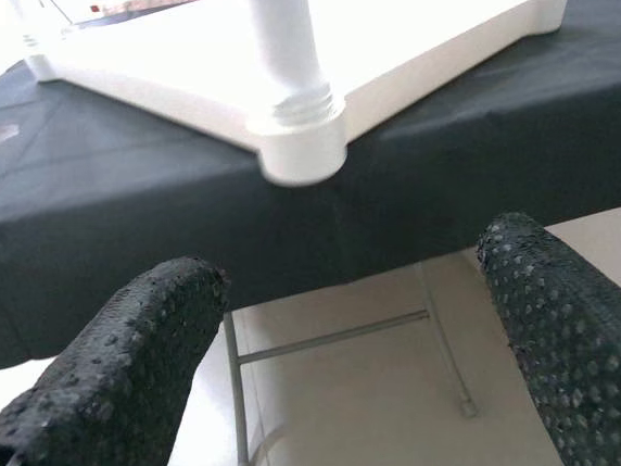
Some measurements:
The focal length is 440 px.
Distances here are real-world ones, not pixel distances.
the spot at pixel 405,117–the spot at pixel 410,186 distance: 1.7 in
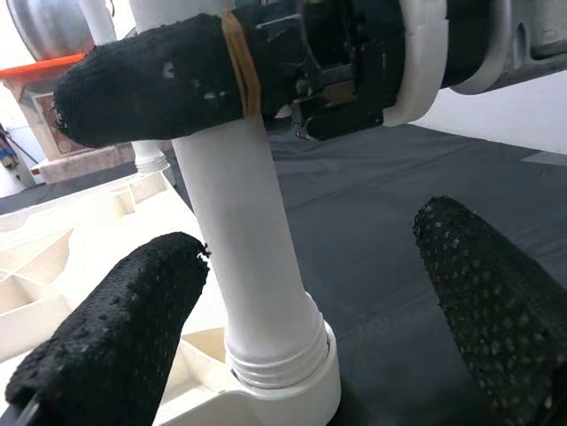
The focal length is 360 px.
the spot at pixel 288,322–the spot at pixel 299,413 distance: 1.6 in
